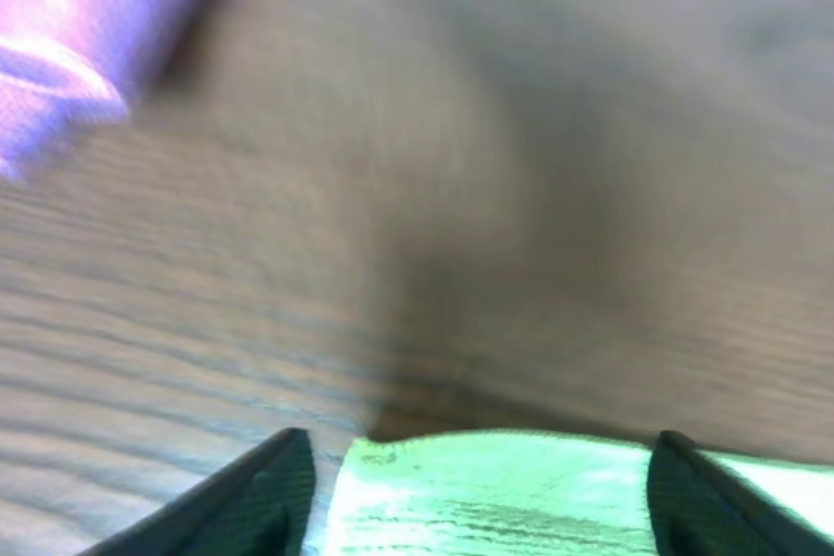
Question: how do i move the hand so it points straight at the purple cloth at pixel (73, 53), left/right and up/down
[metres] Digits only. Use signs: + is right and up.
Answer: -0.114, +0.068

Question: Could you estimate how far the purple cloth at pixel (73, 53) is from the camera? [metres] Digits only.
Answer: 0.141

